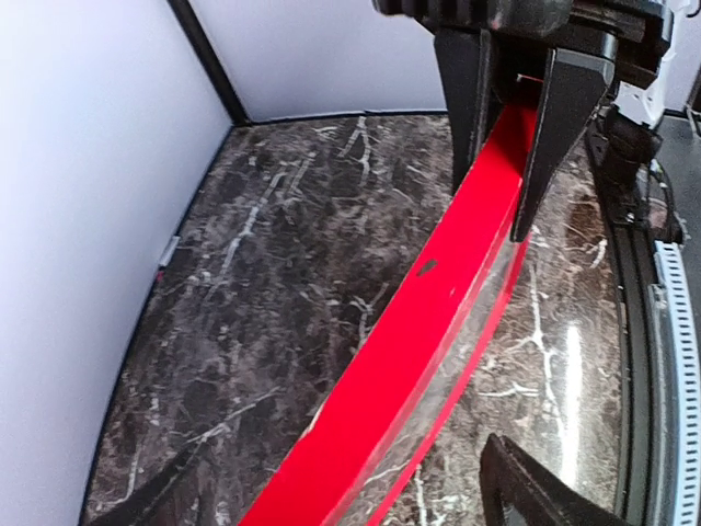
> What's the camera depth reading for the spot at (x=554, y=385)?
37.1 centimeters.
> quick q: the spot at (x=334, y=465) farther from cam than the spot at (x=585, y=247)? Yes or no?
No.
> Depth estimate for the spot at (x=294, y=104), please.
79.3 centimeters.
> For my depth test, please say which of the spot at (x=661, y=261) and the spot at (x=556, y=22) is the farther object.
The spot at (x=661, y=261).
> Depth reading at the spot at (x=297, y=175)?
64.4 centimeters.
